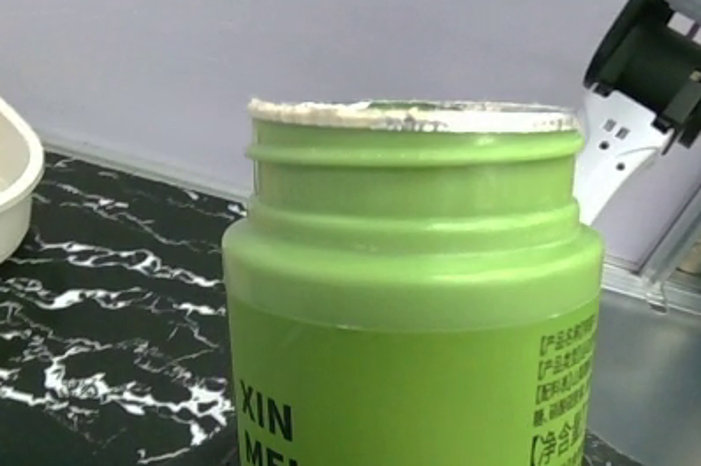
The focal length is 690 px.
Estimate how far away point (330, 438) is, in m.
0.08
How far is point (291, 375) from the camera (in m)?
0.08
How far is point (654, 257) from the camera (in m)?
0.80
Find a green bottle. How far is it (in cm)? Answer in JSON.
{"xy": [413, 352], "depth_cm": 7.4}
